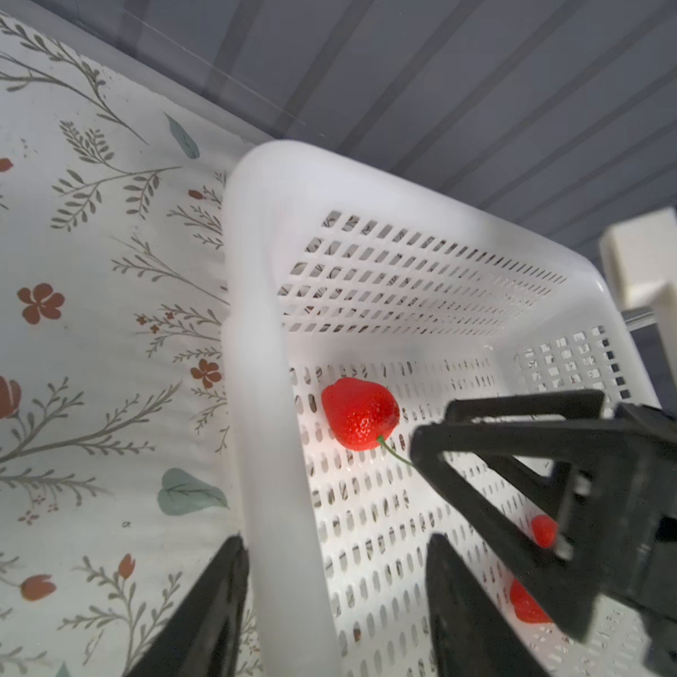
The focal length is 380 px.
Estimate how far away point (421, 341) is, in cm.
29.3
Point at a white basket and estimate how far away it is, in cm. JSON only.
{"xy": [385, 285], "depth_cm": 20.9}
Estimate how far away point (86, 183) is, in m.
0.187
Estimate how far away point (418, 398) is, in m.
0.283
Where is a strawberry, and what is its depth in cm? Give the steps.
Position in the image: (358, 403)
Opposite edges: (330, 426), (392, 395)
Size in the image = sqrt((392 - 330)^2 + (426 - 395)^2) = 69 px
Actual size ≈ 3.8 cm
Depth = focal length * actual size / size in the image = 380 * 3.8 / 69 = 20.9 cm
